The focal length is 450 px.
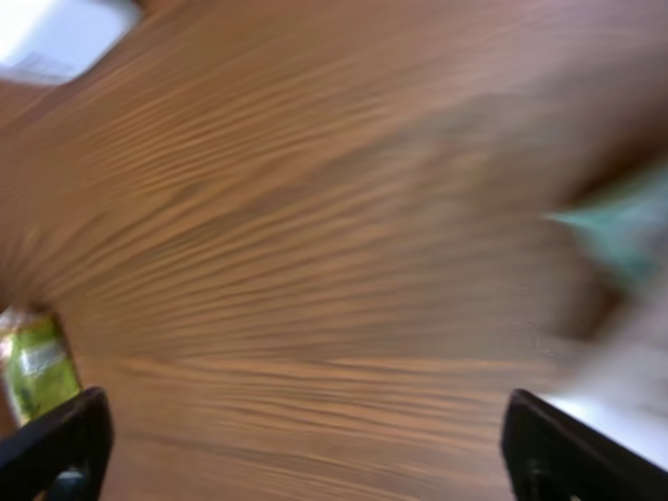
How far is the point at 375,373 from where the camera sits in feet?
0.834

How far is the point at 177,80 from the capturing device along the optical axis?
25.9cm

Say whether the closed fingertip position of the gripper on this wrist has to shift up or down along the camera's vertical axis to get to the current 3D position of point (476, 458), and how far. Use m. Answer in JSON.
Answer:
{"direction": "down", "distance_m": 0.074}

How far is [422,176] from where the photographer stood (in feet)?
0.688

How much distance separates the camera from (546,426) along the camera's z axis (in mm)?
80

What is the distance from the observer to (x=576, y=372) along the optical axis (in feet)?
0.669

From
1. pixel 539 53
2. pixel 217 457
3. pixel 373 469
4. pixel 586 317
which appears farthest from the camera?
pixel 217 457

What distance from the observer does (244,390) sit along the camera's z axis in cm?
30.9

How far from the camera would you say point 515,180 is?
0.193 metres

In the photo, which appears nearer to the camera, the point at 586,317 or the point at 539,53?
the point at 539,53

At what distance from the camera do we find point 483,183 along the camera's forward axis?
199 millimetres

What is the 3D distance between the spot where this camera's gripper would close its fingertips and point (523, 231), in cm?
14.0

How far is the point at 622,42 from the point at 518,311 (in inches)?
4.37

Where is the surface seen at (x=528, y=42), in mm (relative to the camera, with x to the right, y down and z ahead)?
(74, -79, 176)

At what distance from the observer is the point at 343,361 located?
0.262m

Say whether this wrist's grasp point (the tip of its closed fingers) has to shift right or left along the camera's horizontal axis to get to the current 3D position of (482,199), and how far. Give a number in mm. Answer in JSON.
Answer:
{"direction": "right", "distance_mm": 71}

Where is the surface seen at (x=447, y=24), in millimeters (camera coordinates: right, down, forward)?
(46, -93, 187)

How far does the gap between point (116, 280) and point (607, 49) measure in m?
0.335

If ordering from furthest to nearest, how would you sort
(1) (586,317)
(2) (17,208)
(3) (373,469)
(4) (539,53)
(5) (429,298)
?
(2) (17,208), (3) (373,469), (5) (429,298), (1) (586,317), (4) (539,53)

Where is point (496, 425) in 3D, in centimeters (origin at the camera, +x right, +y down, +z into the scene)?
(8.0, 8.7, 22.9)

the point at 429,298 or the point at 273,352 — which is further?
the point at 273,352

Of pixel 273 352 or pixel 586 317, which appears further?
pixel 273 352

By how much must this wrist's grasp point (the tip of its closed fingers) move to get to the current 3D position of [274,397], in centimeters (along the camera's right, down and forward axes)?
(-3.3, 6.3, 20.2)

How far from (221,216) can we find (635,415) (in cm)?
22.9

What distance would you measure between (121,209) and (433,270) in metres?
0.225

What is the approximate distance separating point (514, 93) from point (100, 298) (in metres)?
0.332

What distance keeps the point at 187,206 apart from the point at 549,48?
212mm
